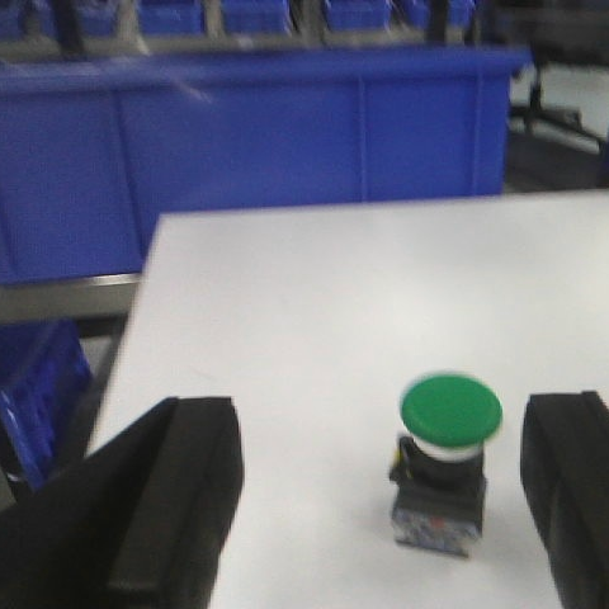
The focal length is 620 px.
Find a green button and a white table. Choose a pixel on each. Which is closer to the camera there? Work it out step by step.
Green button: at (451, 411), depth ≈ 21.9 cm
White table: at (369, 281), depth ≈ 43.2 cm
Comparison: 21.9 < 43.2
Closer: green button
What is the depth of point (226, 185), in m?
0.517
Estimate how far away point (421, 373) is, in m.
0.347
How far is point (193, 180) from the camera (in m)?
0.508
